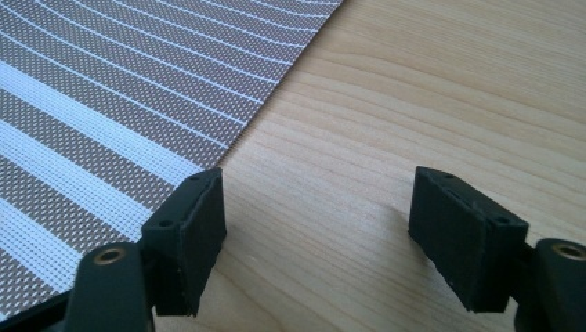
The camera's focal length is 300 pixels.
If you measured from the camera, would the surface at (199,108) or the surface at (256,39) be closer? -> The nearer one is the surface at (199,108).
If you measured from the camera, would the surface at (411,132) or the surface at (321,245) be closer? -> The nearer one is the surface at (321,245).
So how far away from us is the surface at (210,25) in this picture? Roughly is fine. -> About 170 millimetres from the camera.
Camera-to-surface at (36,21) range? Roughly is fine. -> Roughly 175 millimetres.
